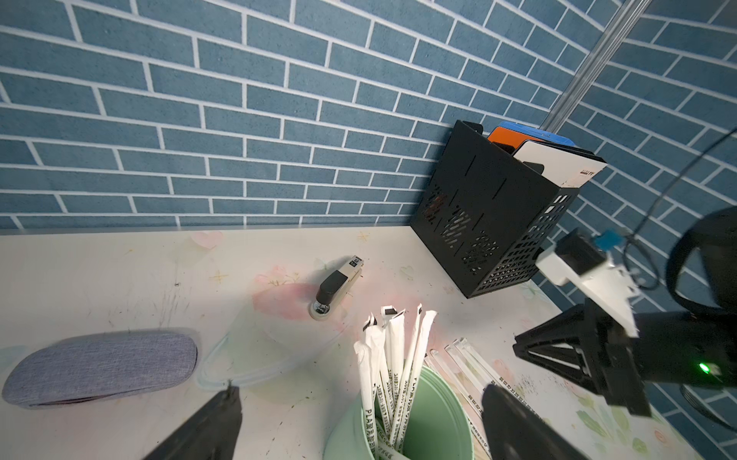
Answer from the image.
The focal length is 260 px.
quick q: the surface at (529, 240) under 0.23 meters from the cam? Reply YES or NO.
NO
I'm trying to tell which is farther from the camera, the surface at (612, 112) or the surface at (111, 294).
The surface at (612, 112)
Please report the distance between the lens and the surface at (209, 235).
~0.493 meters
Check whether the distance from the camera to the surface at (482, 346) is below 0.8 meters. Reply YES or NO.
YES
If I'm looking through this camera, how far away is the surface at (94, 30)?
~0.310 meters
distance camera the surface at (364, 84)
~0.460 meters
